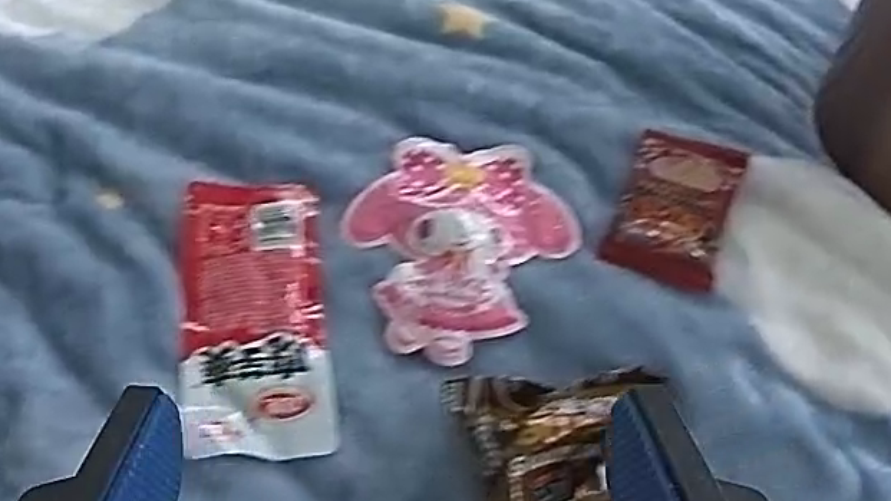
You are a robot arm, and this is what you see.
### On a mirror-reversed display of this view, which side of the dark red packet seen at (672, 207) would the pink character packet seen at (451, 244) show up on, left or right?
Right

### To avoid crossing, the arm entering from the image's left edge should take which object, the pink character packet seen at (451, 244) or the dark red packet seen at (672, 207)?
The pink character packet

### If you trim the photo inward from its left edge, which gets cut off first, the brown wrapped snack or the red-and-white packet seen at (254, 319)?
The red-and-white packet

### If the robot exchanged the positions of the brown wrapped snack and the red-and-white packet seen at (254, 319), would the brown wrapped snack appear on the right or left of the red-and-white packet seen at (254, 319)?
Left

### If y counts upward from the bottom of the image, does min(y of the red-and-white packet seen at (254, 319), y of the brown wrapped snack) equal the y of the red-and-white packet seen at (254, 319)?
No

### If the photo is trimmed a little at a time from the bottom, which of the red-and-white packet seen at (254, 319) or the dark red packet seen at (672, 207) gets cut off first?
The red-and-white packet

